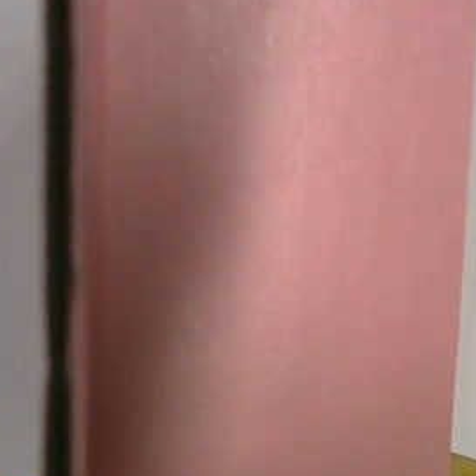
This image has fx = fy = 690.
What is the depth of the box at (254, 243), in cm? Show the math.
Real size ≈ 3.9 cm
Endpoints: (73, 243), (463, 244)
Size in pixels = √((463 - 73)² + (244 - 243)²) = 390 px
Depth = focal length · real size / size in pixels = 690 · 3.9 / 390 = 6.9 cm
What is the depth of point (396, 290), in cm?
6.9
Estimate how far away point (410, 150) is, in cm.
6.9
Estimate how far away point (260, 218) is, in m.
0.065
